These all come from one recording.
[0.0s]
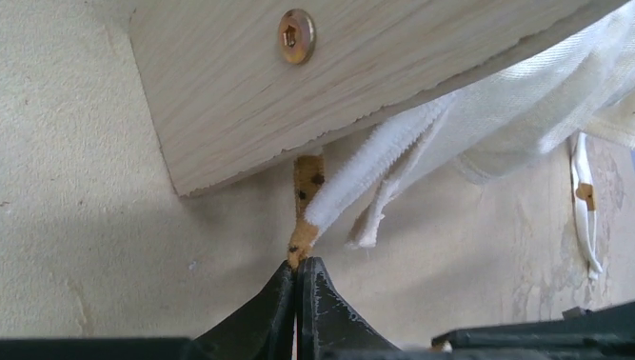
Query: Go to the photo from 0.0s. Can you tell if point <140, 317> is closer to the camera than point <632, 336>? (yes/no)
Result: no
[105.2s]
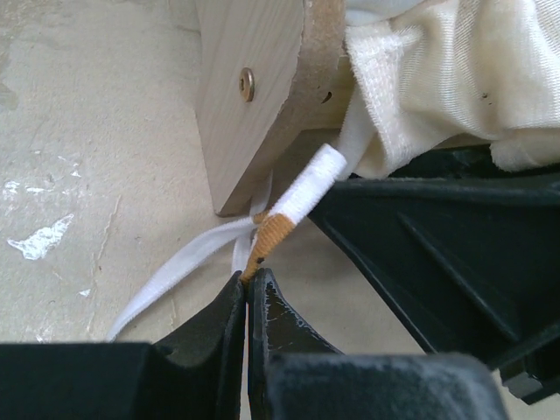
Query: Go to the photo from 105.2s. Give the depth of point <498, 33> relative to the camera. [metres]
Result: approx. 0.109 metres
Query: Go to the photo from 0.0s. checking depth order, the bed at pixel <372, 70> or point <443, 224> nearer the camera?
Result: the bed at pixel <372, 70>
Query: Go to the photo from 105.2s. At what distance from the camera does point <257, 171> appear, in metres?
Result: approx. 0.160 metres
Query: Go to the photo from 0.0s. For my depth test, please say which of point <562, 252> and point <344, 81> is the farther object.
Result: point <562, 252>
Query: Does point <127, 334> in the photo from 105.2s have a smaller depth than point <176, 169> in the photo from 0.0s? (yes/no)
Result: no
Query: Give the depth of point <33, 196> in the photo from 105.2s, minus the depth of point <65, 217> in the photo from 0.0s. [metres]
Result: 0.049 metres
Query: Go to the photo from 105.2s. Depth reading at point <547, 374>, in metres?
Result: approx. 0.108 metres
